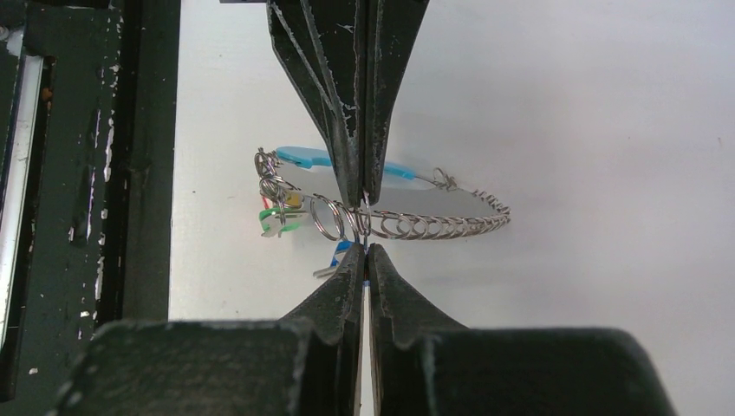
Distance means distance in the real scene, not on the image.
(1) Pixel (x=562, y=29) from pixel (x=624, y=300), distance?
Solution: 27.1 centimeters
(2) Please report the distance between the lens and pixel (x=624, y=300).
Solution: 31.6 centimeters
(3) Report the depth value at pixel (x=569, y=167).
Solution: 33.9 centimeters
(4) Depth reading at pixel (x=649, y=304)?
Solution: 32.0 centimeters
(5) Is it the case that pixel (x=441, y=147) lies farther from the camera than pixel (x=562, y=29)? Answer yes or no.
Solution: No
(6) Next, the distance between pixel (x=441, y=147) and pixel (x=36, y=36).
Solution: 31.5 centimeters
